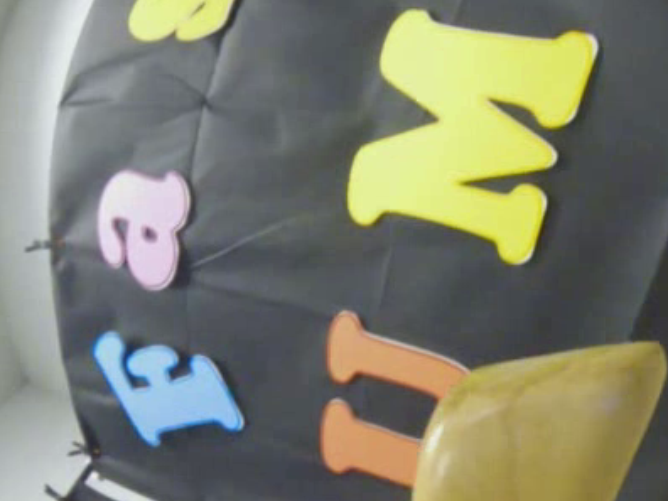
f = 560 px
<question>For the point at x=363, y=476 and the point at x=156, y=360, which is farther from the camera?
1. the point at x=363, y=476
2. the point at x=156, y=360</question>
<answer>2. the point at x=156, y=360</answer>
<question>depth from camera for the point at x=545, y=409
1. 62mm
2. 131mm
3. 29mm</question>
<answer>1. 62mm</answer>
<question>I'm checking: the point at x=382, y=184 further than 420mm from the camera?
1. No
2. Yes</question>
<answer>2. Yes</answer>
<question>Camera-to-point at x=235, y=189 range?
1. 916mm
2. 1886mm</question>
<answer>1. 916mm</answer>
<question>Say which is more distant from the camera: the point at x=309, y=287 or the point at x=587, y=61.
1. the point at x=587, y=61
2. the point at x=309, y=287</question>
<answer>2. the point at x=309, y=287</answer>
